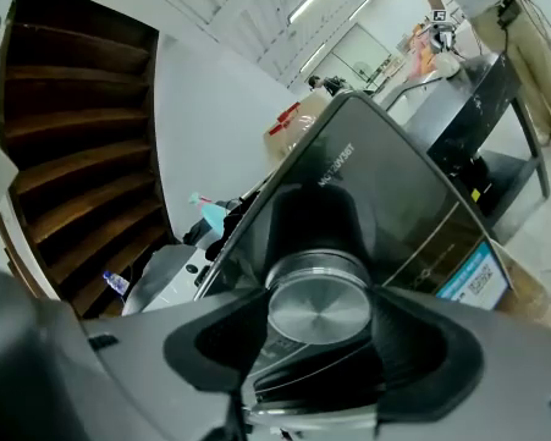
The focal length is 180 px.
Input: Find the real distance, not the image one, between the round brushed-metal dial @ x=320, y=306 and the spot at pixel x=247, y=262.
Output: Around 5.1 centimeters.
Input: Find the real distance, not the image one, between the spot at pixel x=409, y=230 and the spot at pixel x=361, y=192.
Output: Around 3.9 centimeters.
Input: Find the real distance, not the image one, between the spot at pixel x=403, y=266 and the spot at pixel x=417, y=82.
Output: Around 117.4 centimeters.
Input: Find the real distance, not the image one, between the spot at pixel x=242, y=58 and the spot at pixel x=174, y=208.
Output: Around 184.6 centimeters.
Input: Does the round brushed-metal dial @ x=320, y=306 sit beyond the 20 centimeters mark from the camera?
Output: No.
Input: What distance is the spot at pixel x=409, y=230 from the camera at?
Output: Around 8.8 centimeters.
